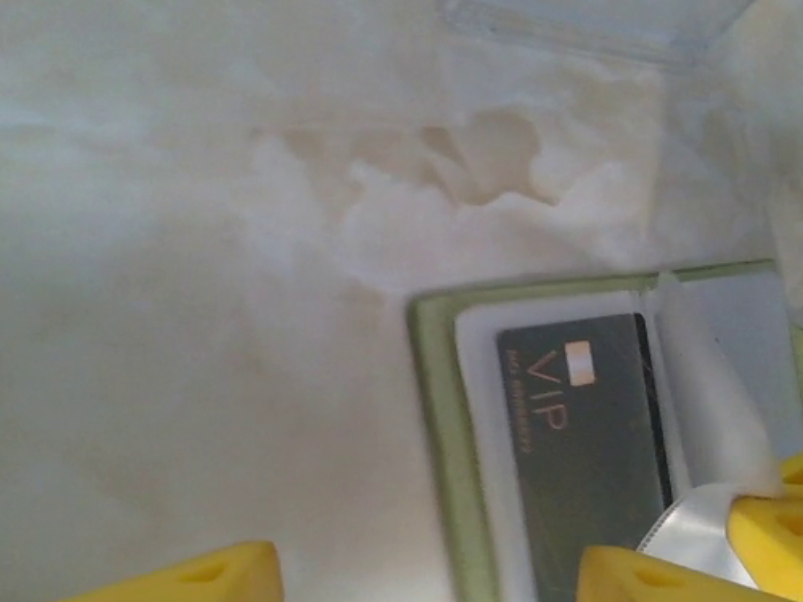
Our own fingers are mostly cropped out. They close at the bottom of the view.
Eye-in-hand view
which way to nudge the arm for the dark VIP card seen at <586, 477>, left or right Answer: right
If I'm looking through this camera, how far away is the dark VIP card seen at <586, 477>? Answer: ~16.7cm
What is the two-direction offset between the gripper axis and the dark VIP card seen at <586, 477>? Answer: right by 4.2cm, then down by 3.3cm
